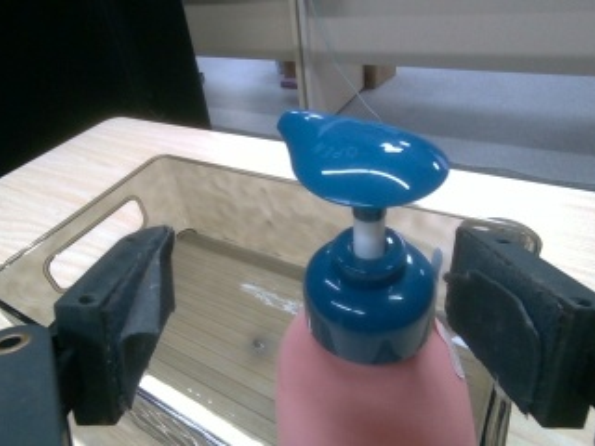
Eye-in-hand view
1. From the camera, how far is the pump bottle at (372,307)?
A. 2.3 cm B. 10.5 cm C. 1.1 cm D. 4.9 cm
B
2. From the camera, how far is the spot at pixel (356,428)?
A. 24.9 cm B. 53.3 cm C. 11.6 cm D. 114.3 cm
C
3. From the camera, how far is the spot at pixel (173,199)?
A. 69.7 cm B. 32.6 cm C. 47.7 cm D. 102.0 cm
B
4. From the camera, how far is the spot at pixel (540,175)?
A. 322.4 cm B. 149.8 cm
B
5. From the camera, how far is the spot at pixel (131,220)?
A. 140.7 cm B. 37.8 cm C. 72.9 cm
B
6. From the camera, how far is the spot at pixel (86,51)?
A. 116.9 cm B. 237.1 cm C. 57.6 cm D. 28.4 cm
A
